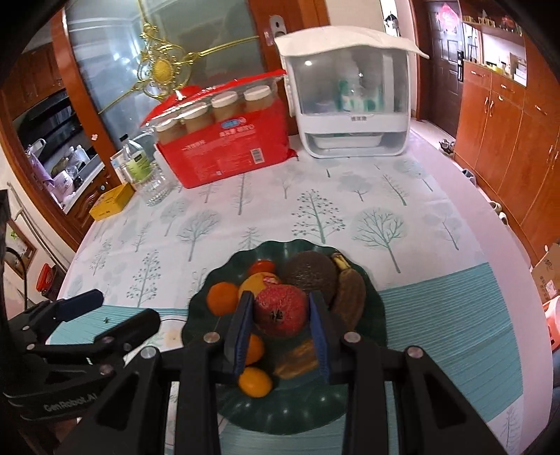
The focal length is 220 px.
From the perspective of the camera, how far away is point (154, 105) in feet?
1.631

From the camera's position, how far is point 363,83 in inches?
12.56

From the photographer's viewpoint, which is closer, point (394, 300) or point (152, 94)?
point (394, 300)

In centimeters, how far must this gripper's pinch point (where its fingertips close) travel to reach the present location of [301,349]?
9.5

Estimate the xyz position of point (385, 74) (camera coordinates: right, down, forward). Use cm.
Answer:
(20.7, -32.9, 28.8)

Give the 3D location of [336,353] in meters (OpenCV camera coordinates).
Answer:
(0.021, 0.043, 0.071)

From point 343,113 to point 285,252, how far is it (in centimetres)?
29.7

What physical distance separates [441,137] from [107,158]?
300.5 centimetres

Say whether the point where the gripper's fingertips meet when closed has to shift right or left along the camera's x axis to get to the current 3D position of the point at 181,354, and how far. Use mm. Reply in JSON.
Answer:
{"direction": "left", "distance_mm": 40}

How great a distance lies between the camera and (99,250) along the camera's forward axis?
1.447ft

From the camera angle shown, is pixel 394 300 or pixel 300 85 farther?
pixel 300 85

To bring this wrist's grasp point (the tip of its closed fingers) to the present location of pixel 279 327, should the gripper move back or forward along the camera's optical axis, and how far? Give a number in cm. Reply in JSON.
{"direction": "back", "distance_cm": 2.5}

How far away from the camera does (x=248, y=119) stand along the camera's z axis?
0.377m

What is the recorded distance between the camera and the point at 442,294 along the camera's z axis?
21.7cm

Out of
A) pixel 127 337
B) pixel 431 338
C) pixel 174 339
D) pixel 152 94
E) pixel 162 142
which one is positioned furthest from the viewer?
pixel 152 94

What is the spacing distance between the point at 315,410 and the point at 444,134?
3.004 metres

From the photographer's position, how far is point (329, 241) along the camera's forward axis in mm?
311

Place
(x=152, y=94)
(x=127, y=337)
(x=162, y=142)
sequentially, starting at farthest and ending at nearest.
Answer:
(x=152, y=94) → (x=162, y=142) → (x=127, y=337)

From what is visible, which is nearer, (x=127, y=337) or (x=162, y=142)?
(x=127, y=337)

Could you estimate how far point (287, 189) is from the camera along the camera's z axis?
16.13 inches

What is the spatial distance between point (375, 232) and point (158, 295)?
1.203ft

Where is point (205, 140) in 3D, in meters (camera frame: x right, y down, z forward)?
(-0.158, -0.212, 0.396)

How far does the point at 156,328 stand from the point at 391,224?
33.2cm

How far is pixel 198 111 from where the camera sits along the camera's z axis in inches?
13.89

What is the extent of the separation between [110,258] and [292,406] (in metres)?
0.508

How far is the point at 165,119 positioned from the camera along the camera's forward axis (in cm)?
35.4

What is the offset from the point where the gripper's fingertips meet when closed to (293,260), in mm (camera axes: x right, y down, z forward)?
(13, -14, 107)
